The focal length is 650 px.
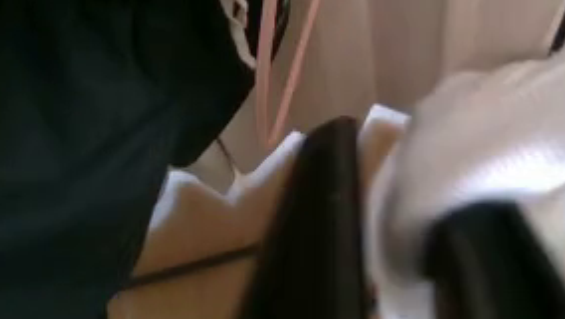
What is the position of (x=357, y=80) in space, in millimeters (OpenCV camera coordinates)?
(136, -141, 1159)

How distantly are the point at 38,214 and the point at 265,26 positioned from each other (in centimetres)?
25.0

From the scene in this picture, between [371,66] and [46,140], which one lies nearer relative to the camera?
[46,140]

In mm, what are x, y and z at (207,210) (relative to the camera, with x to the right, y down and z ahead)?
(-145, 101, 1309)

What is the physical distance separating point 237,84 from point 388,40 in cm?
53.6

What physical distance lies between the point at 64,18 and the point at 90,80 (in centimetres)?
4.2

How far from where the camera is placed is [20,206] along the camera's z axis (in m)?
0.426

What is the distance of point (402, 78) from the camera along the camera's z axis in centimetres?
118.4

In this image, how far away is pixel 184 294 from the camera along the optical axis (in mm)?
1247

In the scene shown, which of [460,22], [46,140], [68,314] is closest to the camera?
[46,140]

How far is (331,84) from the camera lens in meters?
1.052

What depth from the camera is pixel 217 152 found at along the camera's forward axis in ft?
3.819

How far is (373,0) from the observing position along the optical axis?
1.001 m

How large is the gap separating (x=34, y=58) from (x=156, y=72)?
80 mm

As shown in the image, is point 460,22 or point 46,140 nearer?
point 46,140

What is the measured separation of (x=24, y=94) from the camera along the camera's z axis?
1.183ft

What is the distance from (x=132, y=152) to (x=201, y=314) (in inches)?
31.43

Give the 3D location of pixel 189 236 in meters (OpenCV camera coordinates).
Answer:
(-0.178, 0.150, 1.291)

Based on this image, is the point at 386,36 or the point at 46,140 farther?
the point at 386,36

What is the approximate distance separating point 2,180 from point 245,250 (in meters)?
0.906

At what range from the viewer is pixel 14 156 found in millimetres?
375

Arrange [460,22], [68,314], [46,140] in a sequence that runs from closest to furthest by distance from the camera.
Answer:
[46,140] < [68,314] < [460,22]

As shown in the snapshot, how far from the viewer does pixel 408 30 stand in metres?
1.034
